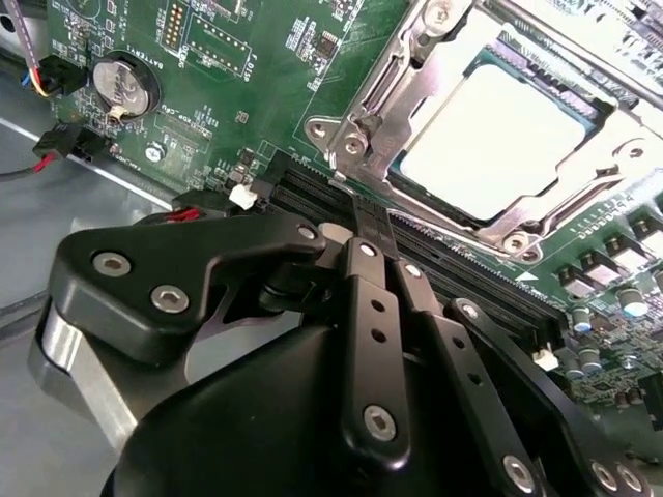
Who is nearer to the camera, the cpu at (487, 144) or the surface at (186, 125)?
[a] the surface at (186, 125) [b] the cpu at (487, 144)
b
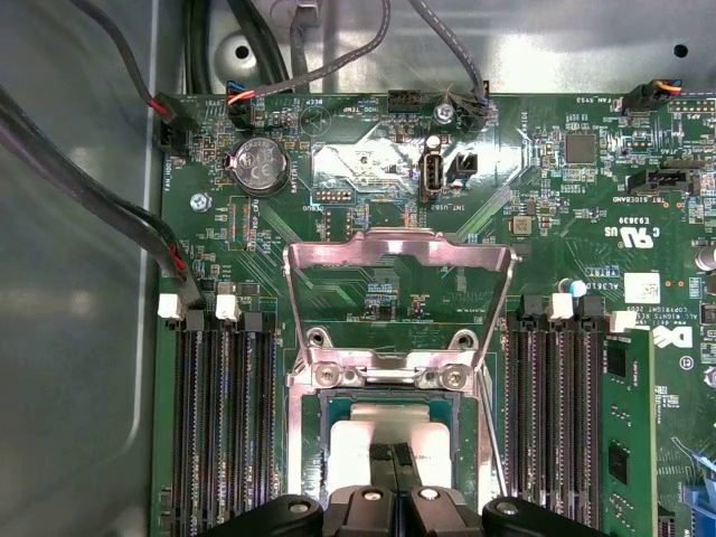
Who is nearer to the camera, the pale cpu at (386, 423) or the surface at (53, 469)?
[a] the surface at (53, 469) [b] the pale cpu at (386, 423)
a
